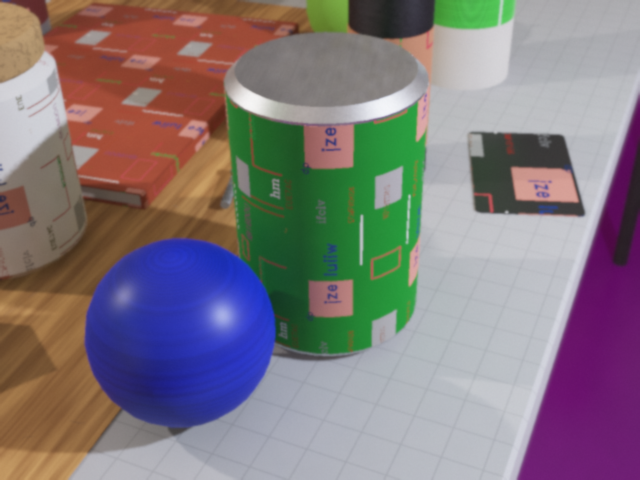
Which is farther away in this picture, the ball at x=179, y=333 or the point at x=475, y=286?

The point at x=475, y=286

I want to know how far the can at x=330, y=185 is from the camera.

Around 11.7 inches

Any idea how far the ball at x=179, y=333 is from the card at x=523, y=175?

Around 9.7 inches

Is it the point at x=96, y=0 or the book at x=146, y=91 that's closer to the camera?

The book at x=146, y=91

